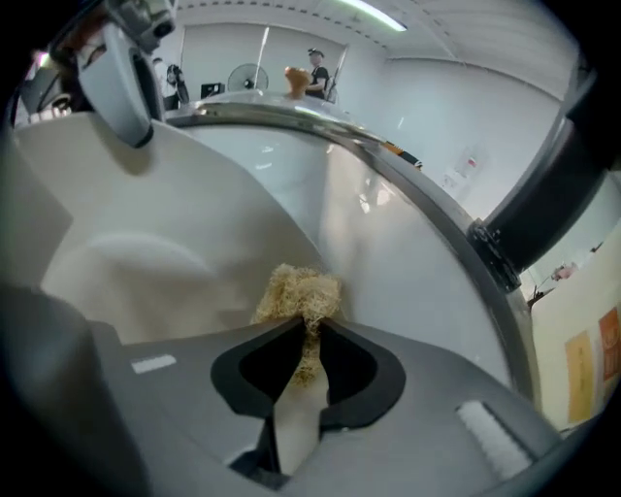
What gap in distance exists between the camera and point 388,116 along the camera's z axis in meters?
2.230

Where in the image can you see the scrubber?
[299,291]

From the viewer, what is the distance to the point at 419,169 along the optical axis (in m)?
1.993

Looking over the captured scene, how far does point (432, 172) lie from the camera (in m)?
1.801
